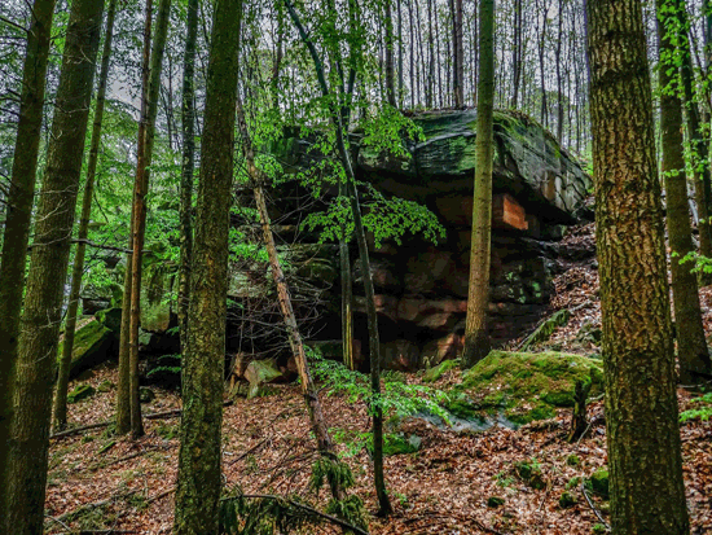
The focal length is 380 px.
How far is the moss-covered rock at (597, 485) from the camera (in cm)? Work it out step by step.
Edge pixels: (602, 467), (602, 497)
Actual span ≈ 31.3 cm
Span in the image = 497 − 467 = 30 px
Distance = focal length × actual span ÷ span in the image = 380 × 31.3 ÷ 30 = 396.5 cm
